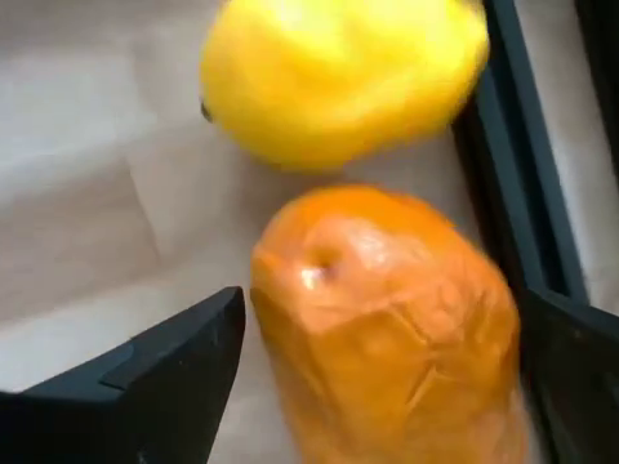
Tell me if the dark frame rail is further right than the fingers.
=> yes
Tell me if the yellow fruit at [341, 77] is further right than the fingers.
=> no
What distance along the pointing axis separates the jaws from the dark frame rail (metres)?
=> 0.033
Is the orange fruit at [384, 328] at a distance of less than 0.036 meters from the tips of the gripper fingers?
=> yes
